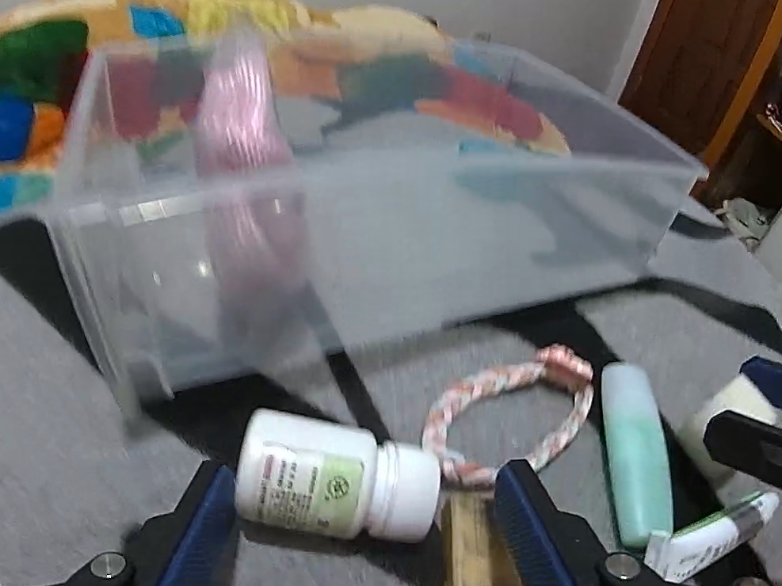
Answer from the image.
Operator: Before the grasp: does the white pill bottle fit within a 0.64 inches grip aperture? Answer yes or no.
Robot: no
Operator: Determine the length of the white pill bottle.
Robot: 2.0 inches
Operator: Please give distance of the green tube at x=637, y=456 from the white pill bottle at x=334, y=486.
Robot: 4.1 inches
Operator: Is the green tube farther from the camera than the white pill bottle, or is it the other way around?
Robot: the green tube
